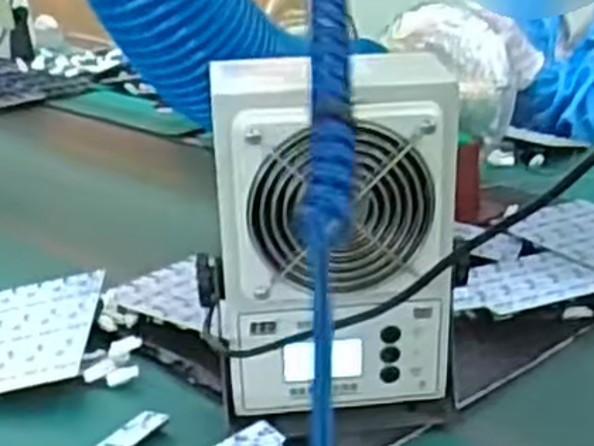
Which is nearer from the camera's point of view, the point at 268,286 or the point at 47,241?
the point at 268,286

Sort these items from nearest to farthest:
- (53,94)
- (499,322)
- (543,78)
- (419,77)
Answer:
(419,77)
(499,322)
(543,78)
(53,94)

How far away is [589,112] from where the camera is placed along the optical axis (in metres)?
1.373

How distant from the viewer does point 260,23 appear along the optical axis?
0.789 metres

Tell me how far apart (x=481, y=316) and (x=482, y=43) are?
18.32 inches

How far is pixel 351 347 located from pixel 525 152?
2.373 ft

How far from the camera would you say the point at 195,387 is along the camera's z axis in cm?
72.6

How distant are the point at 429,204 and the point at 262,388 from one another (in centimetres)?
17.3

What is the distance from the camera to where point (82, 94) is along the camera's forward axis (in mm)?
1782

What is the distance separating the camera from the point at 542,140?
1317mm

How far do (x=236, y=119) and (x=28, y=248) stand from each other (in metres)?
0.574

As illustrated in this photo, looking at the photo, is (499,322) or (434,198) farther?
(499,322)

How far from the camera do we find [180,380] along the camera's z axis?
73.1 centimetres

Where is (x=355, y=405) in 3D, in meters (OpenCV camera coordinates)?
(0.042, 0.132, 0.669)

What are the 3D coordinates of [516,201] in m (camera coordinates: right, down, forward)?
(0.250, -0.024, 1.054)

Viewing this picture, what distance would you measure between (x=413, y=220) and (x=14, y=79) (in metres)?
1.356

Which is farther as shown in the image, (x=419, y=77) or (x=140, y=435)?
(x=140, y=435)

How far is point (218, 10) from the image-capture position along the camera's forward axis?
2.523 feet

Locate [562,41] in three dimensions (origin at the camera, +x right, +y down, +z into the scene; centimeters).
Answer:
(42.7, -29.1, 150.1)

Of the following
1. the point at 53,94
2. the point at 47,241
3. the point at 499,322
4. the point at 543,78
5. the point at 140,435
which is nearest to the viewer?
the point at 140,435

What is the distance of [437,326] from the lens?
2.080 feet

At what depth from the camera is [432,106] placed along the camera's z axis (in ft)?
1.850

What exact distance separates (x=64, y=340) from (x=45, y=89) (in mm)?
1109
